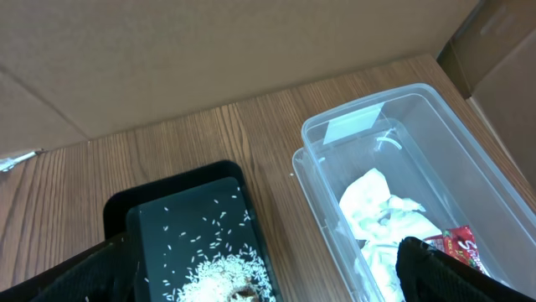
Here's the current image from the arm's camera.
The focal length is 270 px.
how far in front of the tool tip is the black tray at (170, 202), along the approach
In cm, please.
25.1 cm
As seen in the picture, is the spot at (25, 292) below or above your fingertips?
below
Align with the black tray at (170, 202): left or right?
left
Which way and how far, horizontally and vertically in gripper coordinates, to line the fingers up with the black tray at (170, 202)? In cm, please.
left by 14.4 cm, then down by 16.8 cm
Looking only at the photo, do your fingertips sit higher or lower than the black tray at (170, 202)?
lower
